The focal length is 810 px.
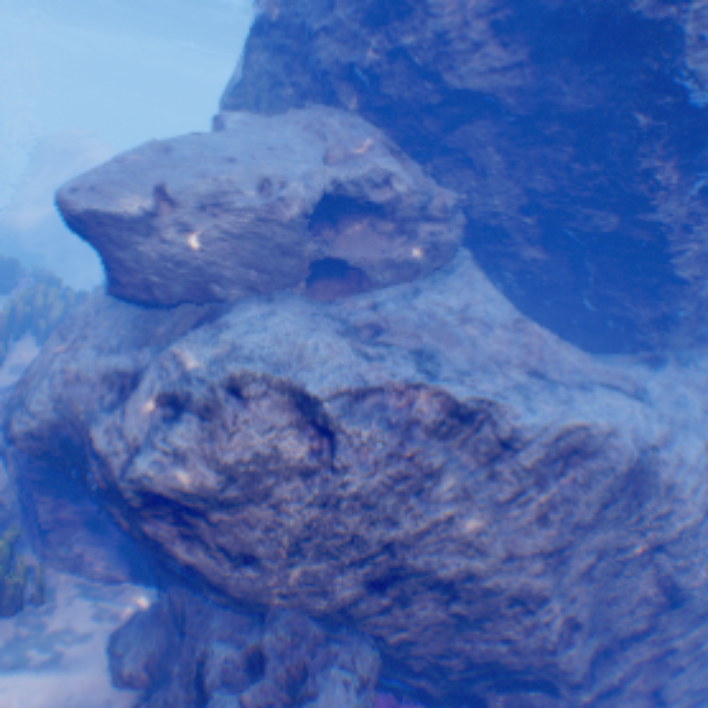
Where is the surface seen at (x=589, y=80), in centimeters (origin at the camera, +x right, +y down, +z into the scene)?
(232, -274, 780)

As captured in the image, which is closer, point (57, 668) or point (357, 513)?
point (357, 513)

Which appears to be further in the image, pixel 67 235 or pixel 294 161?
pixel 67 235

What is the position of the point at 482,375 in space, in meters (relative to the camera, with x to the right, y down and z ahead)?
(1.08, 0.12, 7.13)

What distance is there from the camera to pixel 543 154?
8.65 m

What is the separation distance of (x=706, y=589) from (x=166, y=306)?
5.49m

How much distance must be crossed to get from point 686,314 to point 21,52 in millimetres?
71139

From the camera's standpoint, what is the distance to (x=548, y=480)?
21.9 ft

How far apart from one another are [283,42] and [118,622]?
256 inches

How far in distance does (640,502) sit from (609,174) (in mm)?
3233

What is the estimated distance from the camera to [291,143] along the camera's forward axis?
8381 mm

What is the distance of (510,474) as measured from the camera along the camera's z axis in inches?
258

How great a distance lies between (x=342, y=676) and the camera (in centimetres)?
595

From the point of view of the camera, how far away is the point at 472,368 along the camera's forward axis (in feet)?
23.8

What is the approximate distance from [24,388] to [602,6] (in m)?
6.31

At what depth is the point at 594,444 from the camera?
270 inches

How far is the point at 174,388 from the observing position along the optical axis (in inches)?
251

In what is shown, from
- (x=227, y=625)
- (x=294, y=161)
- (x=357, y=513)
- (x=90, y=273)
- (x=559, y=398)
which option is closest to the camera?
(x=357, y=513)

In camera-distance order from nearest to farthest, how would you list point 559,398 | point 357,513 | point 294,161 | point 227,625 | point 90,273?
point 357,513
point 227,625
point 559,398
point 294,161
point 90,273

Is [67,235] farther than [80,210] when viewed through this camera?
Yes

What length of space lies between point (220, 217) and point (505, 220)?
3.43 metres

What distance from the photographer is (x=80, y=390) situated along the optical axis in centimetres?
707

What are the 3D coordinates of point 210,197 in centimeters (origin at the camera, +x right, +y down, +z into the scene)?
(-142, -157, 778)
